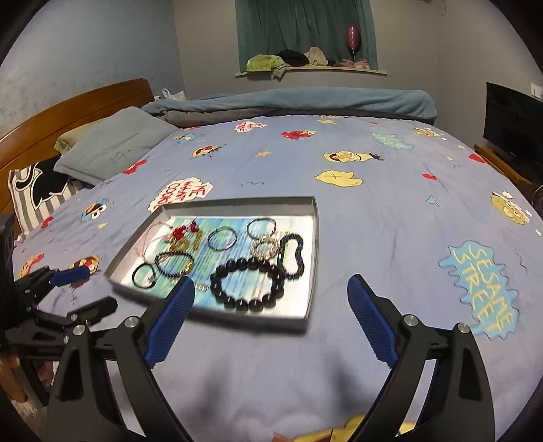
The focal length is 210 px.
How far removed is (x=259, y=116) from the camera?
3.412 ft

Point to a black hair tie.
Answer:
(144, 275)

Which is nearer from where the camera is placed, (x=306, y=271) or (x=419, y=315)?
(x=419, y=315)

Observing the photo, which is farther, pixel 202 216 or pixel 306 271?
pixel 202 216

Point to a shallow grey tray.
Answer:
(314, 238)

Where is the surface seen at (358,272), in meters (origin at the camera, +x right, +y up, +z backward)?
(0.104, -0.058, -0.221)

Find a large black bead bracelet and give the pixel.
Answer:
(248,282)

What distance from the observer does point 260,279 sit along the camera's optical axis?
0.24 metres

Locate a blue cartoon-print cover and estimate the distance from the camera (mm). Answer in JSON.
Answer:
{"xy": [390, 221], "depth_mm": 278}

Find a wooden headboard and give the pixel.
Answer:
(68, 105)

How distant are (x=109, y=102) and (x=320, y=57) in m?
2.10

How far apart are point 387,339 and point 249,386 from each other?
0.458 feet

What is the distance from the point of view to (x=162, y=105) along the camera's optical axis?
112.1 centimetres

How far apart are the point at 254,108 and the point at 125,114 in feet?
2.59

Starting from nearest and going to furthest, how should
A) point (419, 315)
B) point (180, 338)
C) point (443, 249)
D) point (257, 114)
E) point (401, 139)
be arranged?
point (419, 315) < point (180, 338) < point (443, 249) < point (401, 139) < point (257, 114)

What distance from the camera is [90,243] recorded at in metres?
0.35

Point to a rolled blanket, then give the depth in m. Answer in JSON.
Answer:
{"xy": [305, 102], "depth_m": 0.974}

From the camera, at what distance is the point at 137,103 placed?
1240mm

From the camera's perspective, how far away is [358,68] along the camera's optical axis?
1606 mm

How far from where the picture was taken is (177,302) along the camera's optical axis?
87 mm

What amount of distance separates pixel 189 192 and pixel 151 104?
120.7 cm

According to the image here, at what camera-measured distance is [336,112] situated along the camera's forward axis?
0.95 m

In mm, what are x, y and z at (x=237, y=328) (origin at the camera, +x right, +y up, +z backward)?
(-31, -107, -190)
